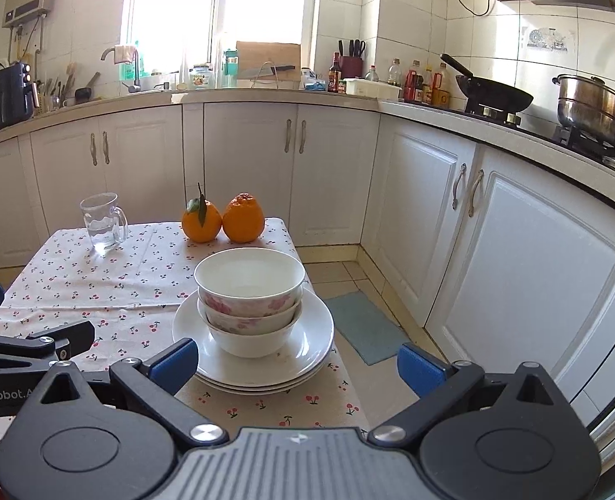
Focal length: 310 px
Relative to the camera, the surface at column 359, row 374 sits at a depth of 983 mm.
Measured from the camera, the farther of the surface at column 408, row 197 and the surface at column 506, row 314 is the surface at column 408, row 197.
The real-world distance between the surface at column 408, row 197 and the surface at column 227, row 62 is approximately 978 mm.
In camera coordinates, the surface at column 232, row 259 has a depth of 330 mm.
